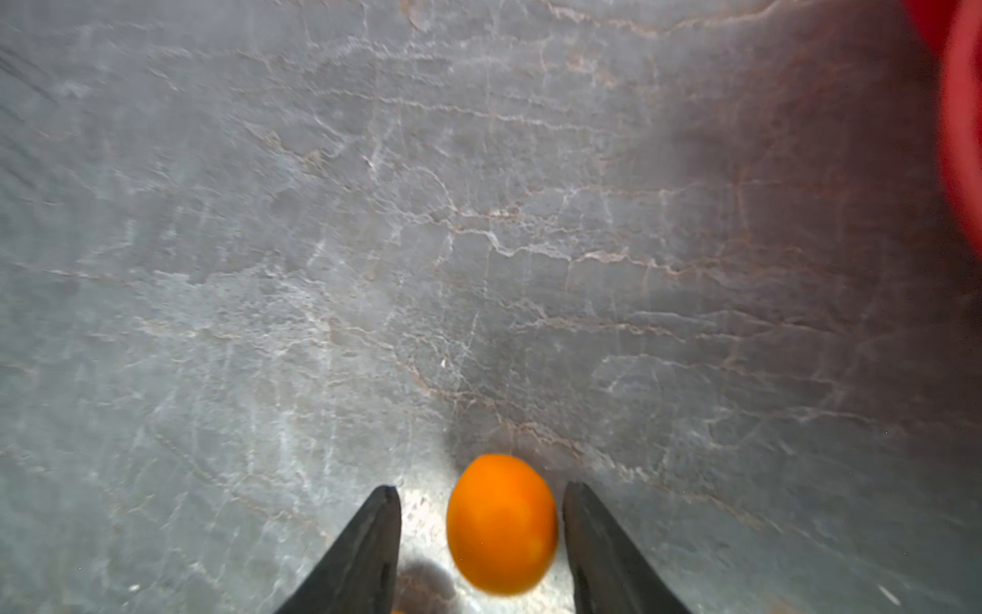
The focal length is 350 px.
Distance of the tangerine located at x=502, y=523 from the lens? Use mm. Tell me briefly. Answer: It's roughly 89 mm from the lens.
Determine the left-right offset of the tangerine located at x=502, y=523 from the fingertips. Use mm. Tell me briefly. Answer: Roughly 5 mm right.
